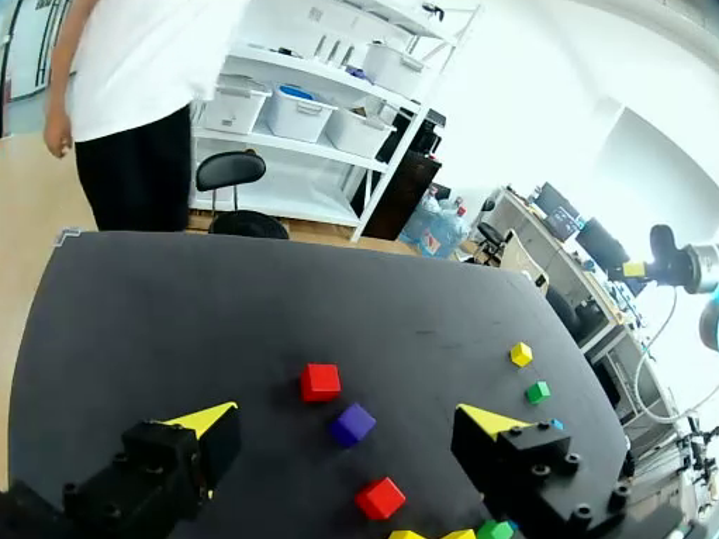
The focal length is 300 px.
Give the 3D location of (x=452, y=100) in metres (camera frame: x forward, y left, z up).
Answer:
(1.992, -0.738, 1.350)

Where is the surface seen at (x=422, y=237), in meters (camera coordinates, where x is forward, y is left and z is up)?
(2.314, -0.502, 0.262)

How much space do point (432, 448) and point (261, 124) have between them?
5.074 feet

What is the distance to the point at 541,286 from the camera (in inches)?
59.07

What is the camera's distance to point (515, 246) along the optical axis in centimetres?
168.7

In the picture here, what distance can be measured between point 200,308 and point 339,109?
4.770 feet

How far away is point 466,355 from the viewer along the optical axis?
446mm

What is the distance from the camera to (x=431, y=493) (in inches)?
9.68

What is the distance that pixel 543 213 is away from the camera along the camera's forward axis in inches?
105.07

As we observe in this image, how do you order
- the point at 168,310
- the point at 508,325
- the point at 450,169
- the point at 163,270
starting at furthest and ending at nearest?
the point at 450,169, the point at 508,325, the point at 163,270, the point at 168,310

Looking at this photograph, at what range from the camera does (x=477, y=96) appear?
201.9 centimetres

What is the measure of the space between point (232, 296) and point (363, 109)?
1.643 meters

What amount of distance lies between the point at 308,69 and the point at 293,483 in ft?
4.982

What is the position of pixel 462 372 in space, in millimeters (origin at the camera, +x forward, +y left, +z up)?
(411, -158, -152)

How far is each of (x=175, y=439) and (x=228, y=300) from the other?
0.289 metres

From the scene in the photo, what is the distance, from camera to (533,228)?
2944 millimetres

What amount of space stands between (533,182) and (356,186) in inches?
82.74

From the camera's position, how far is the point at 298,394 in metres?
0.279

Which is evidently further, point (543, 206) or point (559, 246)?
point (543, 206)

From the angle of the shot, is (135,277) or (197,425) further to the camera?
(135,277)

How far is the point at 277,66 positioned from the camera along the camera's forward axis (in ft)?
4.592

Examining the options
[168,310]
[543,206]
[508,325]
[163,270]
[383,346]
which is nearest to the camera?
[168,310]

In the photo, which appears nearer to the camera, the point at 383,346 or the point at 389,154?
the point at 383,346
